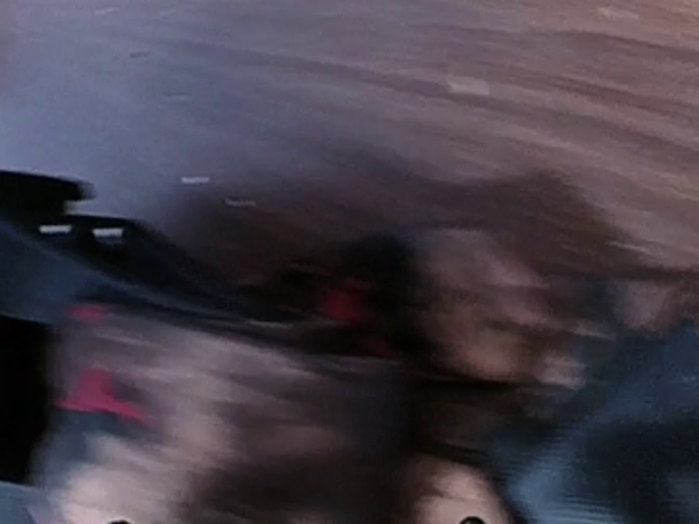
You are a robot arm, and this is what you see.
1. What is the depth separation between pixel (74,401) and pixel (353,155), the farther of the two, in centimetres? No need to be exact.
3 cm
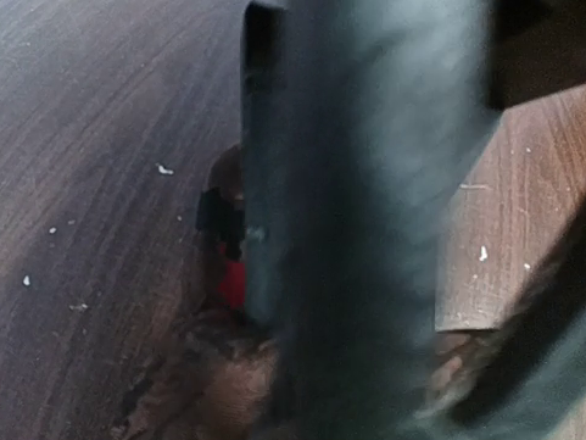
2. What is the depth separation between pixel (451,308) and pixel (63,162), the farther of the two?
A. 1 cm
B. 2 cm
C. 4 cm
B
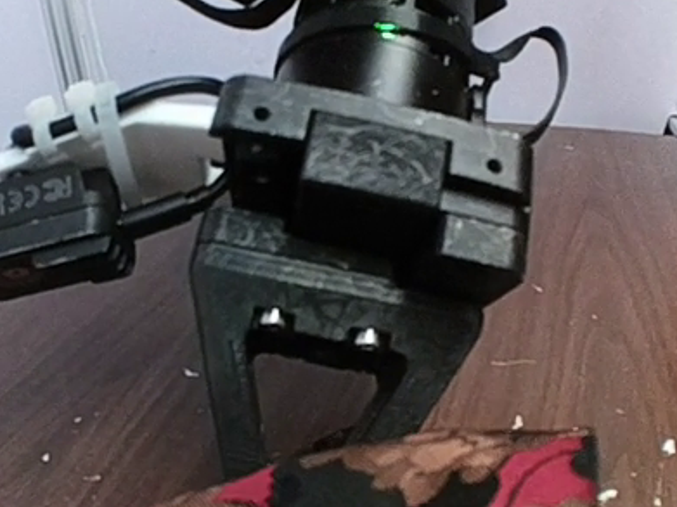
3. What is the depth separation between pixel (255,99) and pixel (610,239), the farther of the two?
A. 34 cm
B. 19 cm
B
